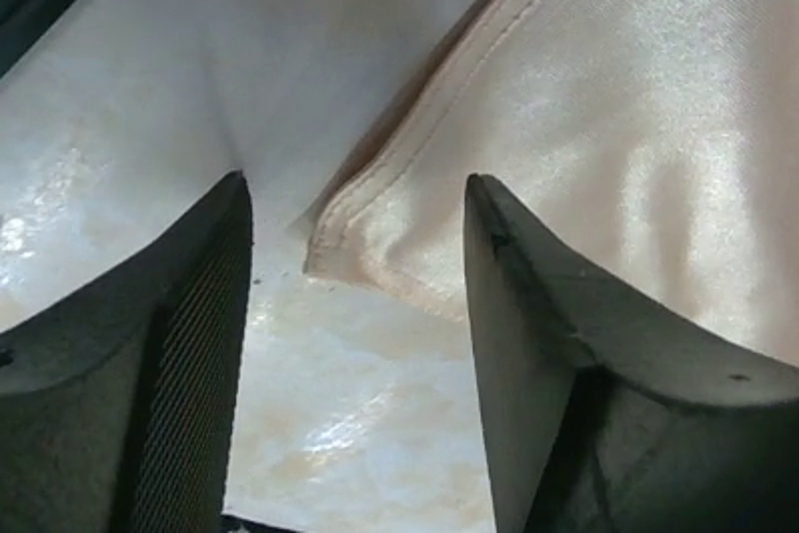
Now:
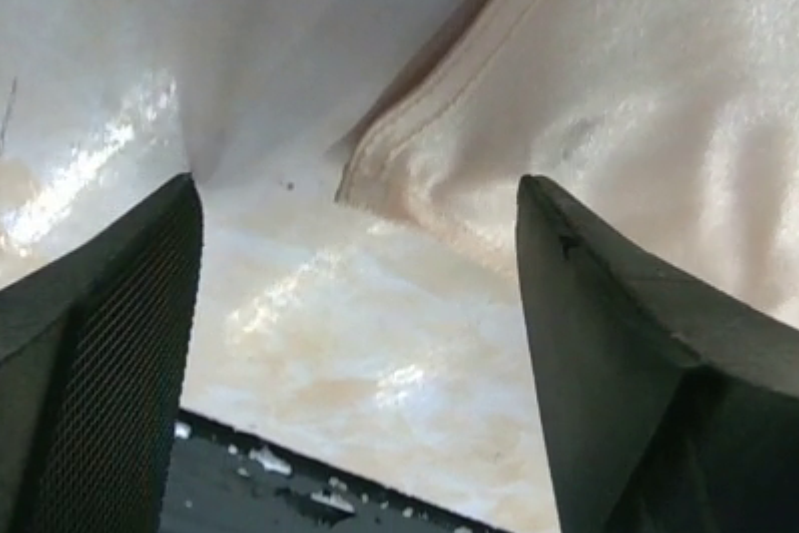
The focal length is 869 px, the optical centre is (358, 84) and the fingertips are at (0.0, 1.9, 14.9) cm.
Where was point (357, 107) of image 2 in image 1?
[315, 186]
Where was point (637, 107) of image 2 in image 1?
[561, 157]
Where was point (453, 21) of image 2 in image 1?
[397, 103]
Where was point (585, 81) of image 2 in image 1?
[515, 140]
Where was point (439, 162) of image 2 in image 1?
[393, 226]
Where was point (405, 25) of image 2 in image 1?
[352, 118]
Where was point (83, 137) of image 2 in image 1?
[65, 261]
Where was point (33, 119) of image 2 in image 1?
[16, 250]
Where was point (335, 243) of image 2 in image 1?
[300, 328]
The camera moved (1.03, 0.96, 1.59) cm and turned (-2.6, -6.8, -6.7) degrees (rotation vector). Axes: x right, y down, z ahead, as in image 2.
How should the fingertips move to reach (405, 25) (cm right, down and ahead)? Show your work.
Same point in image 1: (352, 118)
Lens distortion: small
Corrected for the turn = (352, 118) rotated by (2.6, 6.8, 6.7) degrees = (454, 84)
Shift in y = 84 - 25 = 59 px
Pixels from centre = 84 - 84 = 0 px
Depth = (focal length · move down - pixels from centre · move ahead) / shift = (869 · 0.96 - 0 · 1.59) / 59 = (834.24 - 0) / 59 = 834.24 / 59 = 14.1 cm
Right of the camera = (x - centre x) · depth / focal length = (405 - 358) · 14.1 / 869 = 0.8 cm
Down from the camera = (y - centre y) · depth / focal length = (25 - 84) · 14.1 / 869 = -1.0 cm
Offset = (right, down, depth) - fingertips = (0.8, -1.0, 14.1) - (0.0, 1.9, 14.9) = (0.8, -2.9, -0.8) cm
Between the fingers? no
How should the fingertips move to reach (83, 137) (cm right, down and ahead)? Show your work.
Same point in image 1: (65, 261)
Lens distortion: small
Corrected for the turn = (65, 261) rotated by (2.6, 6.8, 6.7) degrees = (162, 187)
Shift in x = 162 - 83 = 79 px
Pixels from centre = 162 - 358 = -196 px
Depth = (focal length · move right - pixels from centre · move ahead) / shift = (869 · 1.03 - (-196) · 1.59) / 79 = (895.07 - (-311.64)) / 79 = 1206.71 / 79 = 15.3 cm
Right of the camera = (x - centre x) · depth / focal length = (83 - 358) · 15.3 / 869 = -4.8 cm
Down from the camera = (y - centre y) · depth / focal length = (137 - 84) · 15.3 / 869 = 0.9 cm
Offset = (right, down, depth) - fingertips = (-4.8, 0.9, 15.3) - (0.0, 1.9, 14.9) = (-4.8, -1.0, 0.4) cm
Between the fingers? maybe
